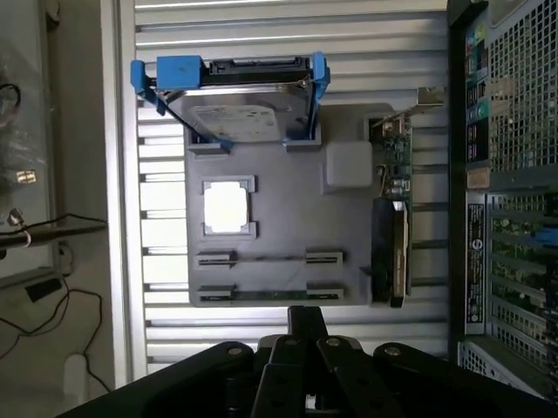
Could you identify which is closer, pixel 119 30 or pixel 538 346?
pixel 538 346

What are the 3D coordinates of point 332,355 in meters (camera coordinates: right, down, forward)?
(0.016, 0.041, 0.099)

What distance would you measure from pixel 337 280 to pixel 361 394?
27.9cm

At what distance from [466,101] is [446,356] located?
0.262 metres

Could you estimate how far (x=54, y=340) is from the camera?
127.7 centimetres

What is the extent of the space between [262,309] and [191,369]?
284mm

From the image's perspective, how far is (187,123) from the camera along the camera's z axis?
28.2cm

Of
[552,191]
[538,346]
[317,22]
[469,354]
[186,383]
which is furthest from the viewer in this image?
[317,22]

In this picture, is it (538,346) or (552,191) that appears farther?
(538,346)

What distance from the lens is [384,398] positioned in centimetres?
7.7

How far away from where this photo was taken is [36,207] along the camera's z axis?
3.637 feet

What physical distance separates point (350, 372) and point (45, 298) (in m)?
1.507

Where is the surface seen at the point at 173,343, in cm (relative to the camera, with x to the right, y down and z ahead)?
(-11.5, 14.4, 37.5)

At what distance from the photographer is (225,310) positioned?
0.370 metres

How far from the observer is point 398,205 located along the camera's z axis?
283 mm

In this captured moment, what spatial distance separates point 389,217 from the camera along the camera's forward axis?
0.286m

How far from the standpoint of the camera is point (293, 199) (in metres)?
0.354
